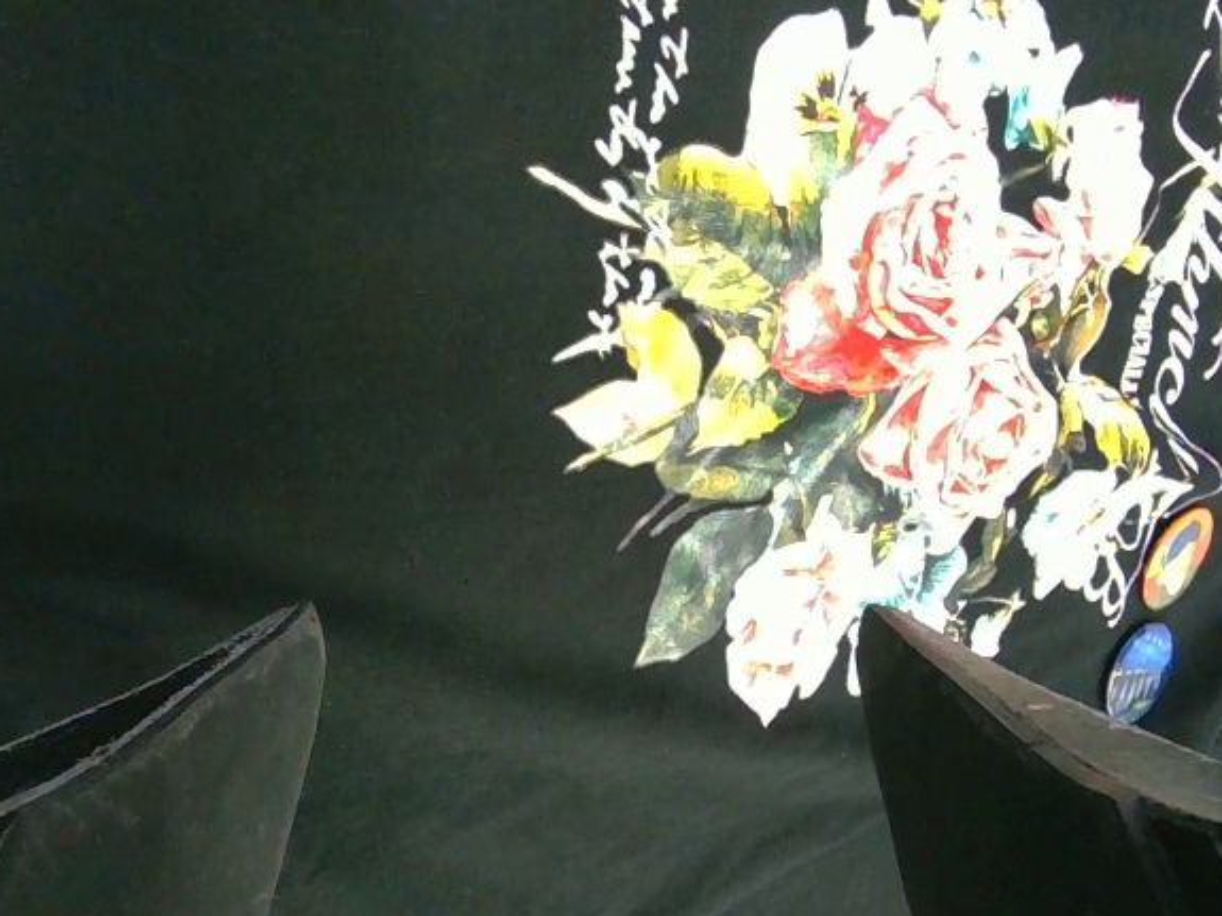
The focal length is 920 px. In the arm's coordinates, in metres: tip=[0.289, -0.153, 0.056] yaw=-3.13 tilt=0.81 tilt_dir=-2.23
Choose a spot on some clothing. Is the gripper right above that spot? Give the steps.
Clothing: pixel (151, 277)
Going straight down, the gripper lands at: (469, 553)
Offset right in the picture ≈ -0.052 m
Offset up in the picture ≈ 0.055 m
Picture right, in the arm's axes = (cos(yaw), sin(yaw)) = (cos(-3.13), sin(-3.13)) = (-1.000, -0.012)
Picture up, in the arm's axes = (-sin(yaw), cos(yaw)) = (0.012, -1.000)
Move = offset right · picture right + offset up · picture up = -0.052 · (-1.000, -0.012) + 0.055 · (0.012, -1.000) = (0.053, -0.054) m
Goal = tip + move = (0.289, -0.153) + (0.053, -0.054) = (0.342, -0.207) m
Length of the move = √(0.053² + (-0.054)²) = 0.076 m
Lined up (within 0.02 m)? 0.076 ≥ 0.02, so no
